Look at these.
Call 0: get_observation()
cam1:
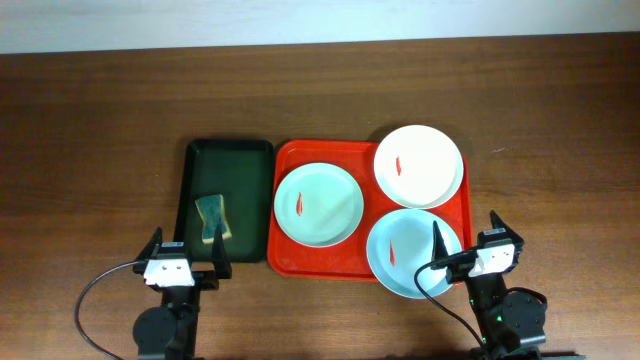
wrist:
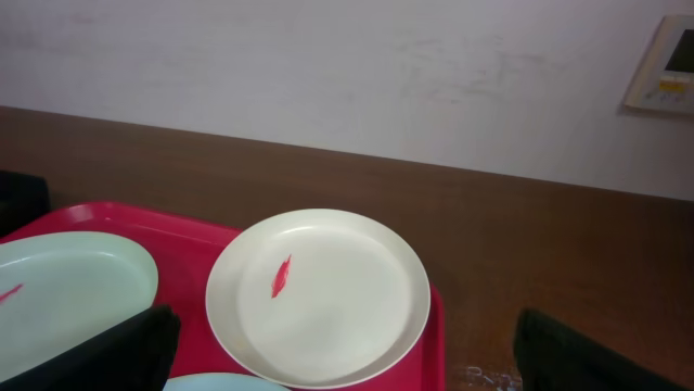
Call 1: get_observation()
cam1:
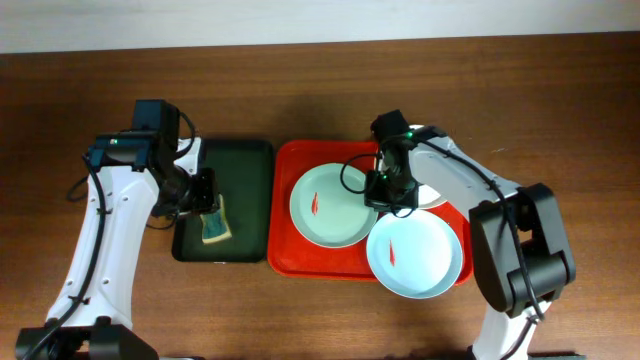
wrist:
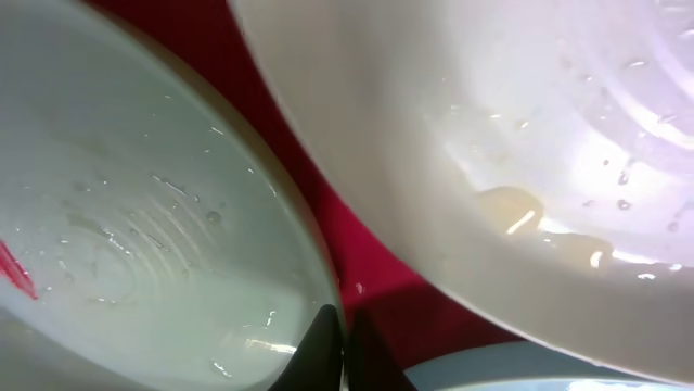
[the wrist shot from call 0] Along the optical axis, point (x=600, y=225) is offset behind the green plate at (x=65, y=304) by 20.0 cm.
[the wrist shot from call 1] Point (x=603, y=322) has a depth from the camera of 7.7 cm.
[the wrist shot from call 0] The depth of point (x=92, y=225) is 38.5 cm.
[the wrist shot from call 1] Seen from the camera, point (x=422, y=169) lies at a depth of 7.0 cm.
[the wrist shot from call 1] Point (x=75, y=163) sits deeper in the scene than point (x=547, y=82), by 4.0 cm.
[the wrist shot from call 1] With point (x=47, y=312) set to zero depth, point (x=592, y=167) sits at -7.5 cm.
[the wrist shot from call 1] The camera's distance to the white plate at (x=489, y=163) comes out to 7.1 cm.
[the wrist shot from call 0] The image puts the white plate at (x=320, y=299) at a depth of 31.1 cm.
